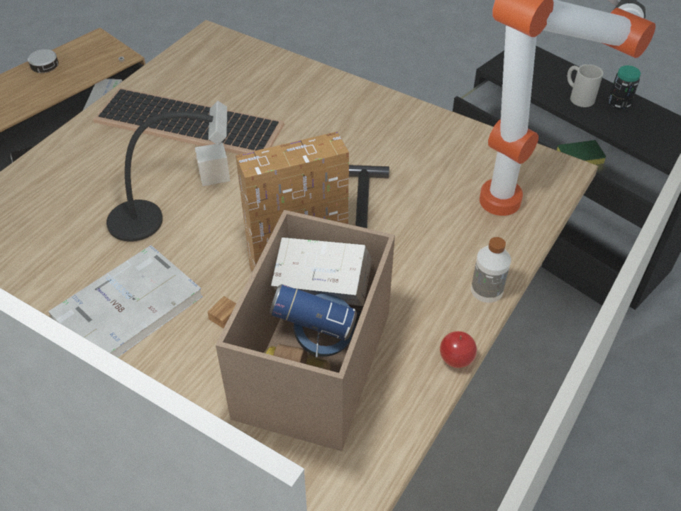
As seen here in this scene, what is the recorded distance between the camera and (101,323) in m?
1.449

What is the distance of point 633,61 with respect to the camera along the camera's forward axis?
125.00 inches

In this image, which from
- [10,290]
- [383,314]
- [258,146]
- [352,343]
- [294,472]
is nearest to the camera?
[294,472]

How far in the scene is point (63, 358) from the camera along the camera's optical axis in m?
0.821

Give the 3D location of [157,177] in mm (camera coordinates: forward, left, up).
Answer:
(1747, 405, 172)

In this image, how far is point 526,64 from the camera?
1.370 metres

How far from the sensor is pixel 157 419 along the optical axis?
2.576ft

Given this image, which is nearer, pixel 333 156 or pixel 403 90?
pixel 333 156

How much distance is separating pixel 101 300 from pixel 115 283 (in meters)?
0.046

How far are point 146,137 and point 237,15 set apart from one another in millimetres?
1730

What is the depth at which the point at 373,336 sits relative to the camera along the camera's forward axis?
1358 mm

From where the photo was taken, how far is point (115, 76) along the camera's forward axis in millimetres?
2487

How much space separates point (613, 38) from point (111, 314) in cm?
104.2

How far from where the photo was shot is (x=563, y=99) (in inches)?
85.53

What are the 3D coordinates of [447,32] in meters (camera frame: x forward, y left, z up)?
(3.311, -0.452, 0.938)

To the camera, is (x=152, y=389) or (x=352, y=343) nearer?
(x=152, y=389)

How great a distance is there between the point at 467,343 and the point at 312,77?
91.0 cm
